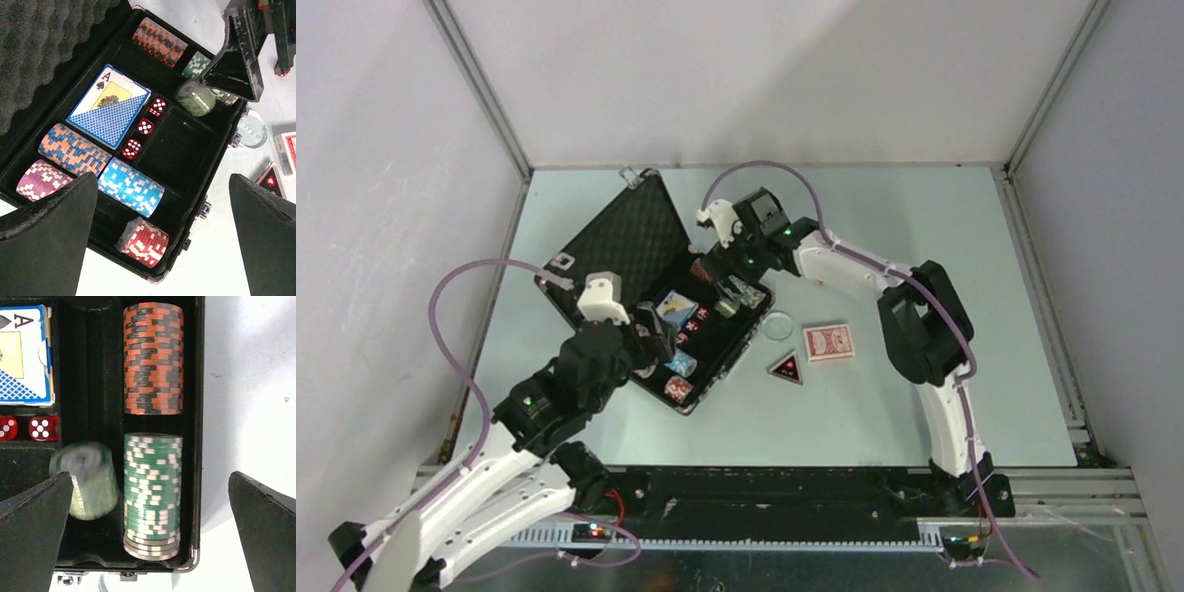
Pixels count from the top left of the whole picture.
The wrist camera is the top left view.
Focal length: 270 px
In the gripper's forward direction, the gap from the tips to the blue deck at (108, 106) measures 6.2 inches.
